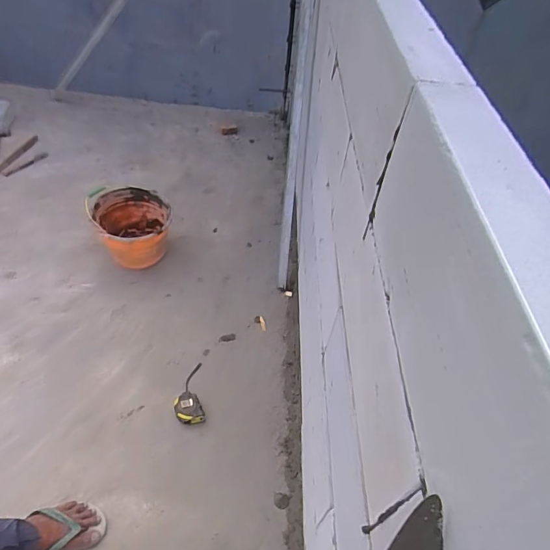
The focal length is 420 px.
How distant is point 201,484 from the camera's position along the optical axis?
1120 mm

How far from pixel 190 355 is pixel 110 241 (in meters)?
0.494

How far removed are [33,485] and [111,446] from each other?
0.653ft

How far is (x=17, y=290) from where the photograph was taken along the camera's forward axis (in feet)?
4.752

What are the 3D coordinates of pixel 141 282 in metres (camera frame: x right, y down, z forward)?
(-0.488, 0.027, 1.528)

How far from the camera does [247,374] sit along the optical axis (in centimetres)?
132.6

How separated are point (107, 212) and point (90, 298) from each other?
1.081ft

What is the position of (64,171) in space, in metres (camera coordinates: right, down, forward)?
(-0.939, -0.458, 1.860)

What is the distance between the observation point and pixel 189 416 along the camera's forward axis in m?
1.198

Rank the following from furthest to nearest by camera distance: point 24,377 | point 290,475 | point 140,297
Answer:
1. point 140,297
2. point 24,377
3. point 290,475

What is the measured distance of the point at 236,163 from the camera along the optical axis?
6.532ft

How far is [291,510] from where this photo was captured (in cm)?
109.5

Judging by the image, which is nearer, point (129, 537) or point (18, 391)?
point (129, 537)

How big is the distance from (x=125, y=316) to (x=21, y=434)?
17.65 inches

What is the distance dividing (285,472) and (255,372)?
1.011ft

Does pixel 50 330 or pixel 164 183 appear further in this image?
pixel 164 183

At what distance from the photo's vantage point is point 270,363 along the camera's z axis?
4.456 feet

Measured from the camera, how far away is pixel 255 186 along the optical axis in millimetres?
1849

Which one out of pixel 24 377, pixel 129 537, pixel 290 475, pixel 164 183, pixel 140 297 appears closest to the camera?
pixel 129 537

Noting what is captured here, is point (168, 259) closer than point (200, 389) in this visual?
No

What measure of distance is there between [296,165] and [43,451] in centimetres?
114.0

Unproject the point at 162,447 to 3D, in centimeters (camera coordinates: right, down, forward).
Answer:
(-31.7, 48.5, 117.4)

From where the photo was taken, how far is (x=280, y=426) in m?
1.232
